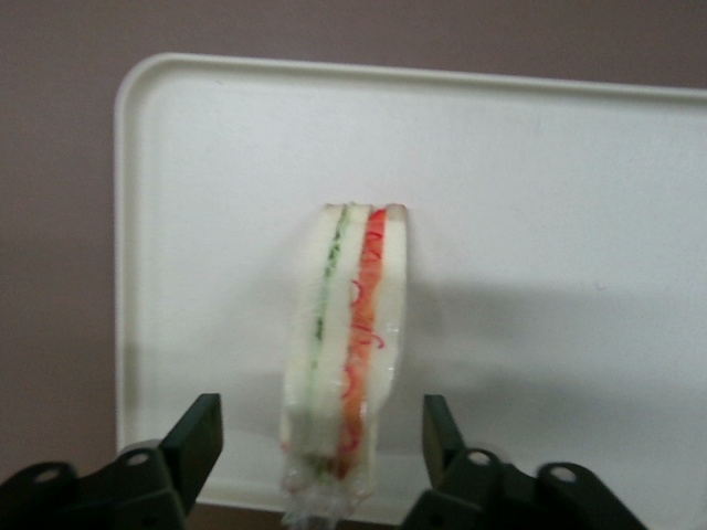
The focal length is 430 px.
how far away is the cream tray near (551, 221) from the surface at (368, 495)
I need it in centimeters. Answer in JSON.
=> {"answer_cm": 17.2}
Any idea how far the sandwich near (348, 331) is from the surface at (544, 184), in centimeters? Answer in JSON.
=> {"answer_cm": 14.0}
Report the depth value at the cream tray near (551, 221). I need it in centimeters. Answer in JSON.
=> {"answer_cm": 23.9}
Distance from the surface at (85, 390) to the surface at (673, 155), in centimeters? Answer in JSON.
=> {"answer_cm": 37.4}
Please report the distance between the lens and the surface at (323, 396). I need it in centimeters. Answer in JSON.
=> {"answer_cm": 17.0}
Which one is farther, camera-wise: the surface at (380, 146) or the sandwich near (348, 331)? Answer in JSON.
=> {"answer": "surface at (380, 146)"}
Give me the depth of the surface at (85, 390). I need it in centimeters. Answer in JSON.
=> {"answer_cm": 27.2}
